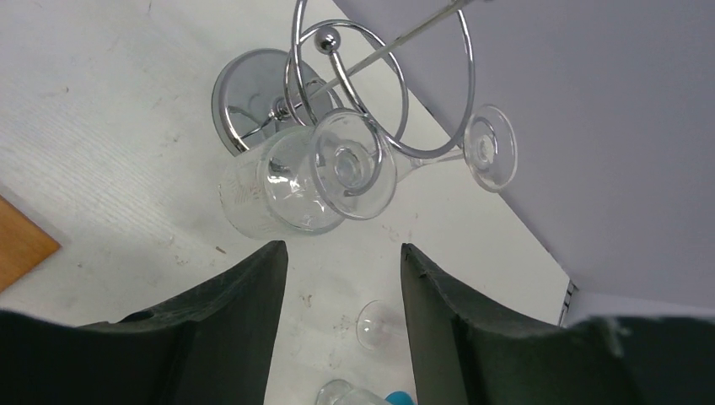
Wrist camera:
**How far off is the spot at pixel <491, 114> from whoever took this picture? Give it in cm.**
29

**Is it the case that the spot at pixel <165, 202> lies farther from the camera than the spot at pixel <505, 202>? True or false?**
false

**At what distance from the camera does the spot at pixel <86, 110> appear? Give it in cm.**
33

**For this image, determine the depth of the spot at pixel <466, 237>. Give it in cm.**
63

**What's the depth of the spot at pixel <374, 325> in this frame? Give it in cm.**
51

